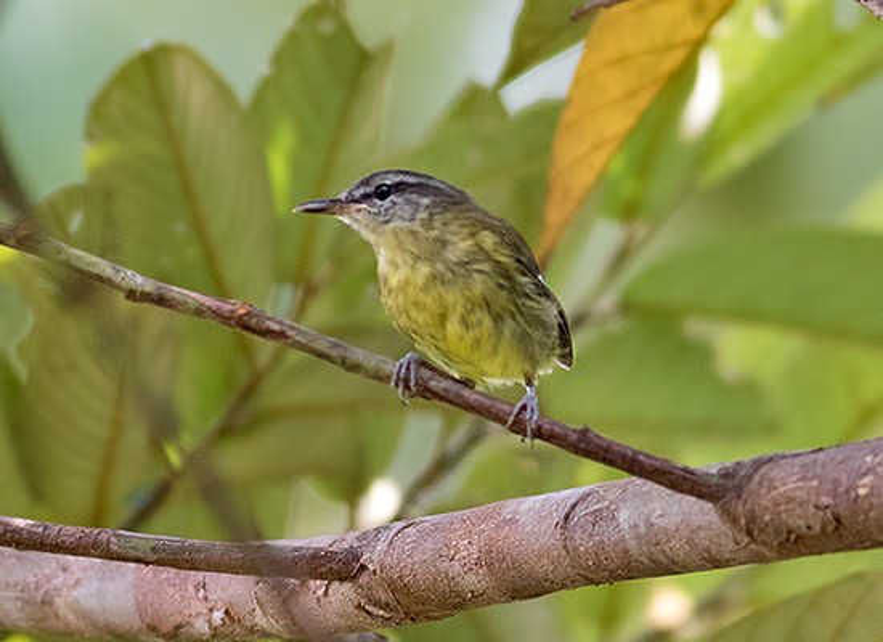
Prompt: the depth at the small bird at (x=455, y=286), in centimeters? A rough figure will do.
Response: 51 cm

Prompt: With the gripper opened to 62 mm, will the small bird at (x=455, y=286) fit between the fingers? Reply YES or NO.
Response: YES

